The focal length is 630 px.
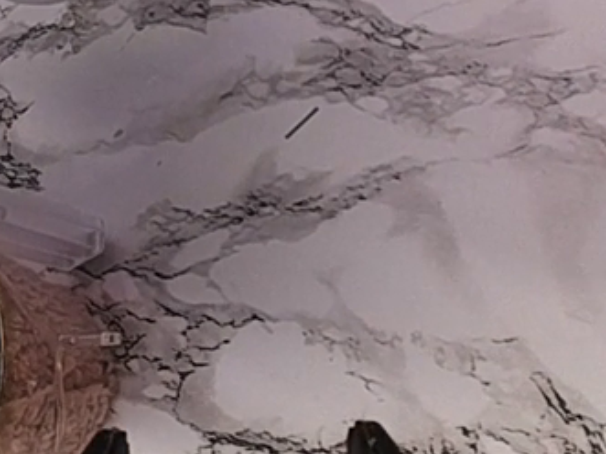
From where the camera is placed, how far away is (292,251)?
0.812ft

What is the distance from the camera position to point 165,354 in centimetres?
25.8

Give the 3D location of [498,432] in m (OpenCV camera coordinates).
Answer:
(0.066, 0.070, 0.200)

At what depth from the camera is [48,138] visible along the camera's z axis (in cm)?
32.1

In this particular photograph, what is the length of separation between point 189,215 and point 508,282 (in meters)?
0.14

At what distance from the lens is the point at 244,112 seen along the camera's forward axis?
0.27 metres

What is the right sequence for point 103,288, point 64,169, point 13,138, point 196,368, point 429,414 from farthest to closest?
point 13,138 > point 64,169 > point 103,288 > point 196,368 > point 429,414

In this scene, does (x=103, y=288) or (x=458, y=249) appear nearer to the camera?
(x=458, y=249)

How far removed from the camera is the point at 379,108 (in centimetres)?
24.6

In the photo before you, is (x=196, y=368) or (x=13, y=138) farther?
(x=13, y=138)

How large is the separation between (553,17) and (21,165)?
0.28 metres

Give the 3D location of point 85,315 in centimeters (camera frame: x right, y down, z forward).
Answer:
(-9.4, 4.1, 26.5)

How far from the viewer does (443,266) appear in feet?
0.73

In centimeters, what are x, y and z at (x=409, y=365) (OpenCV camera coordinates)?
(3.8, 4.9, 21.8)

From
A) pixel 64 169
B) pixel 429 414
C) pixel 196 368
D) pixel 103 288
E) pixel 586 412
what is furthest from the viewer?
pixel 64 169

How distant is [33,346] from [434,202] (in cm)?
15.5

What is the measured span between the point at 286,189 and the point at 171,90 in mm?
85

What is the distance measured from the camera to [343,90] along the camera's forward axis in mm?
256

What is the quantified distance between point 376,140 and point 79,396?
154 mm

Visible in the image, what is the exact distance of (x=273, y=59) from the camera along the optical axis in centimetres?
27.4

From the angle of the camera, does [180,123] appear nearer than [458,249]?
No

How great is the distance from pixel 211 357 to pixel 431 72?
143 mm

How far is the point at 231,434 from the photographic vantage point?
23.7 cm
